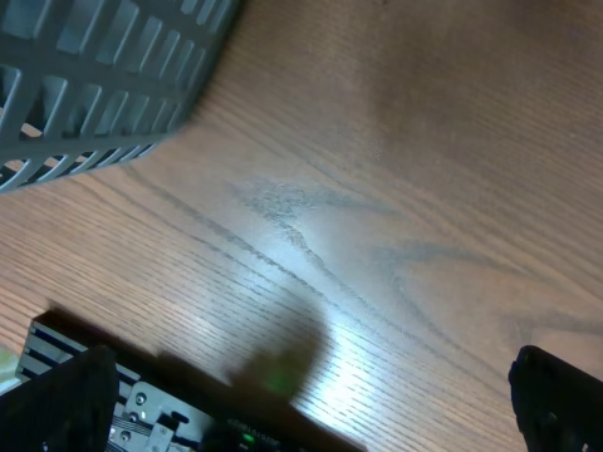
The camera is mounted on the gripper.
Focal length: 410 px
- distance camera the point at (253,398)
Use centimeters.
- I'd estimate 34.5cm.
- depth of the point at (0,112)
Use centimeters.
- 13.9cm, roughly.
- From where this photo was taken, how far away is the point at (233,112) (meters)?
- It's roughly 0.307m from the lens.
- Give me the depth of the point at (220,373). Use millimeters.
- Depth: 346mm.
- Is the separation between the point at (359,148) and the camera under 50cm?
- Yes
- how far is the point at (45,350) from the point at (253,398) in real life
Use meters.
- Somewhere around 0.179m.
